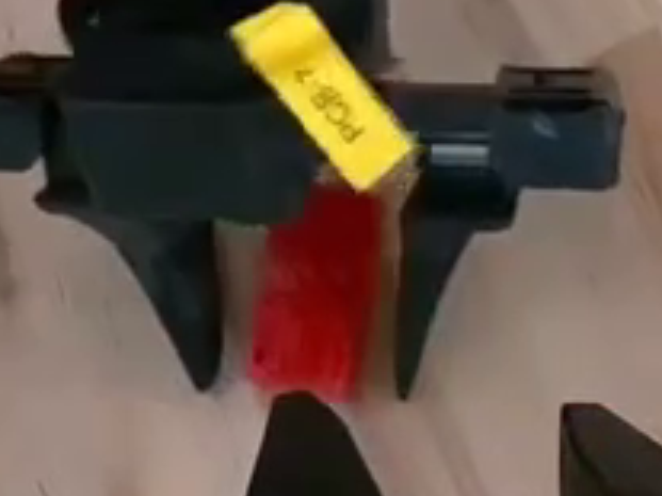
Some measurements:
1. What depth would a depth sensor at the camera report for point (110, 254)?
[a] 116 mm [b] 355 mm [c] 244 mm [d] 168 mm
b
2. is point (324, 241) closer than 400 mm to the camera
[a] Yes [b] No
a
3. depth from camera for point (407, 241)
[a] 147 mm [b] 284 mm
b
